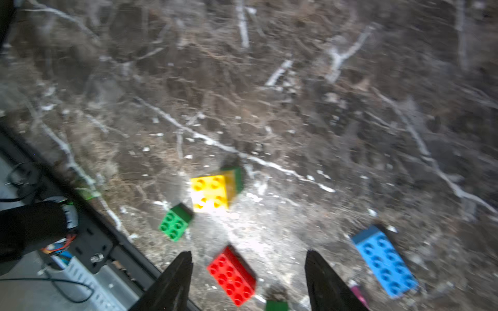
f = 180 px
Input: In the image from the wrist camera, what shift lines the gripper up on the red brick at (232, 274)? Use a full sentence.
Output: To center the red brick at (232, 274) on the tool axis, the gripper moves 2.1 centimetres left and 14.0 centimetres down.
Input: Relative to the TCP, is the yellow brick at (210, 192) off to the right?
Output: No.
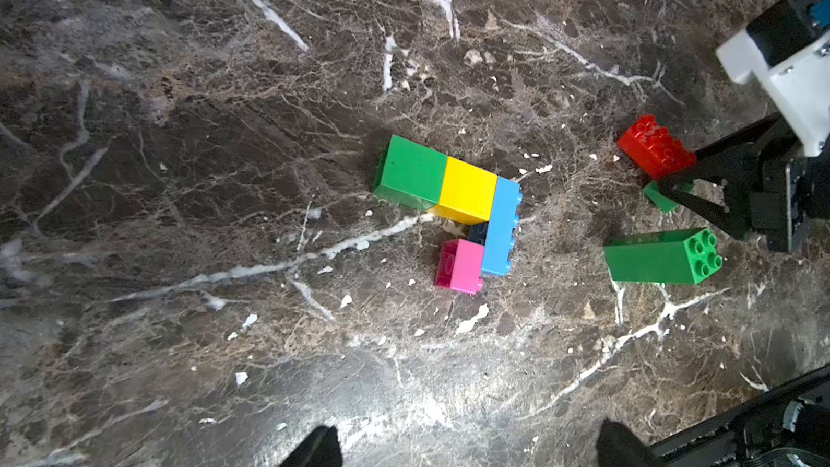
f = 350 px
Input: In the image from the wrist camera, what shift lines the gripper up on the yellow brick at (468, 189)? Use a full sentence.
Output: To center the yellow brick at (468, 189) on the tool axis, the gripper moves 0.4 centimetres right and 1.0 centimetres up.
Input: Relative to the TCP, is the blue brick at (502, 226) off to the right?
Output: Yes.
